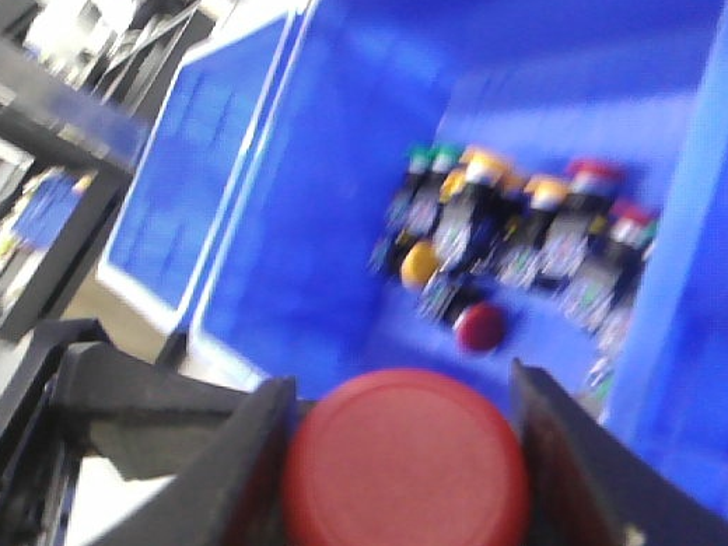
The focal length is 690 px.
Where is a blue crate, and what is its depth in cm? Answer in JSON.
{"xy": [163, 241], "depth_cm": 97.6}
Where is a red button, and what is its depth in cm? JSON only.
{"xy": [405, 486], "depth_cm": 10.2}
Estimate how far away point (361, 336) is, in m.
0.637
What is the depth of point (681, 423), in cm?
22.7
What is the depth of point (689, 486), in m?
0.236
